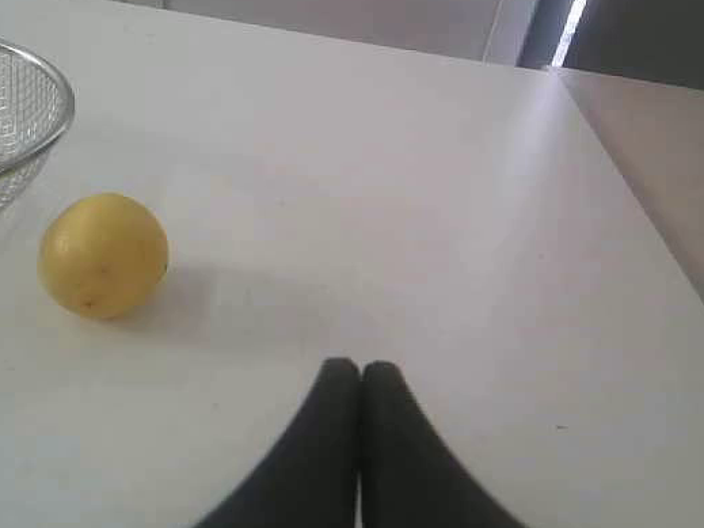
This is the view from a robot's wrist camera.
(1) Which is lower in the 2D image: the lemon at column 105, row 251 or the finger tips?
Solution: The finger tips.
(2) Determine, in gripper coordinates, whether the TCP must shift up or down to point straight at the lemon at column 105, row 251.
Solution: Down.
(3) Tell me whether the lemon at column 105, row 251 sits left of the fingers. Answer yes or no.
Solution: Yes
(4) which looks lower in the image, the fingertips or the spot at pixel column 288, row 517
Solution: The spot at pixel column 288, row 517.
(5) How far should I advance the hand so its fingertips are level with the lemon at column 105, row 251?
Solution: Roughly 18.9cm.
